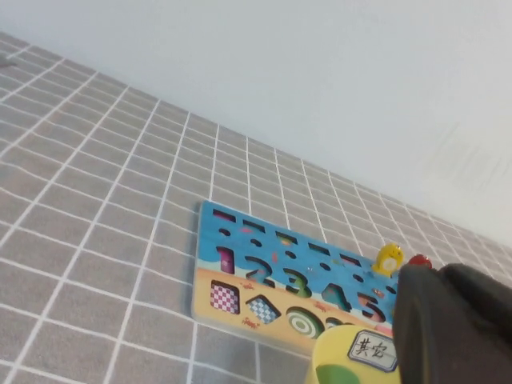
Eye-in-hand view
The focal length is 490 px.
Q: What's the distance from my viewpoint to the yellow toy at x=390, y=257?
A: 51.5 cm
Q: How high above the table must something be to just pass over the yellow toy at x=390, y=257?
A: 3.7 cm
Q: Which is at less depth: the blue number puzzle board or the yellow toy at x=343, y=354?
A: the yellow toy
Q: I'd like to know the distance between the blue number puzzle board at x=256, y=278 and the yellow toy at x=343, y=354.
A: 10.8 cm
